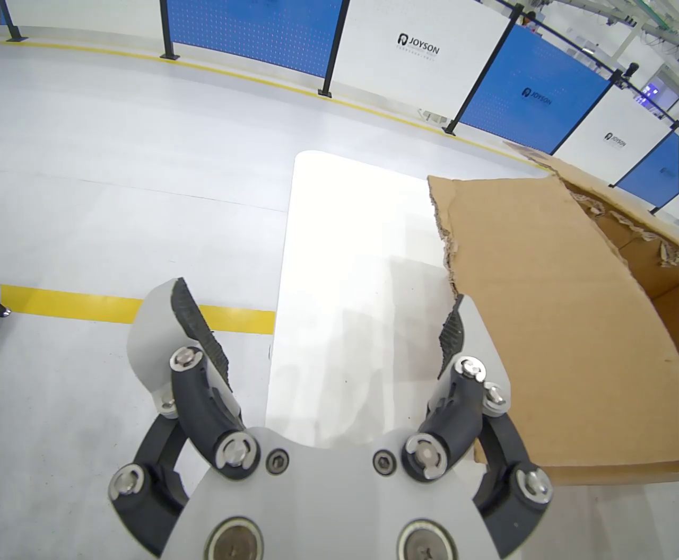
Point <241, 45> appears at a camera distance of 2.13m.
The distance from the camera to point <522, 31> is 2.04m.
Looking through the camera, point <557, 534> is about 0.19m away.
